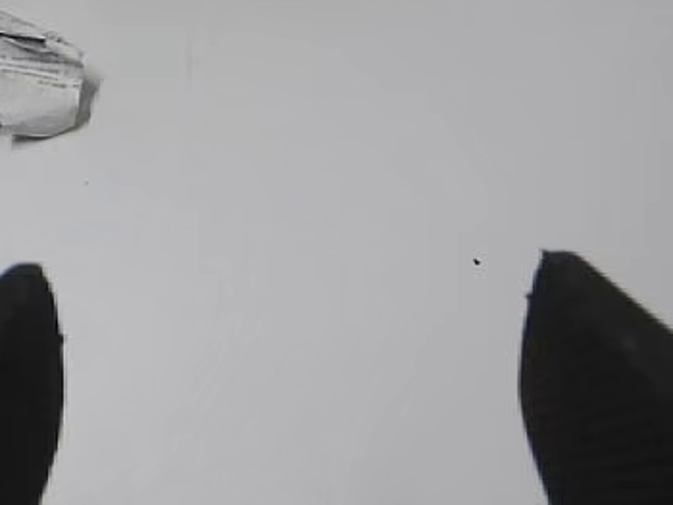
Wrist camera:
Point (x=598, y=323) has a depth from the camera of 10 centimetres.
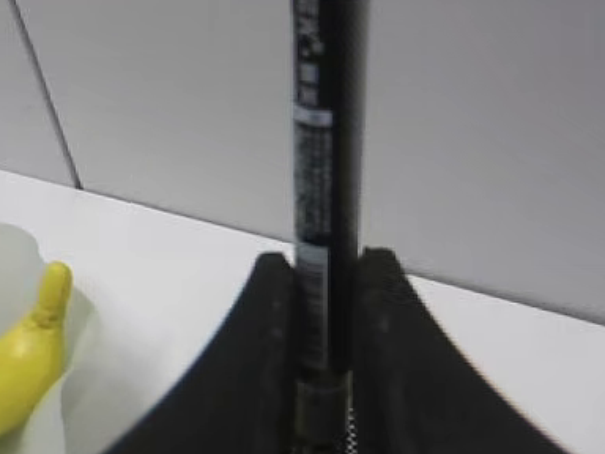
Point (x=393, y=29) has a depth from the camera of 31 centimetres.
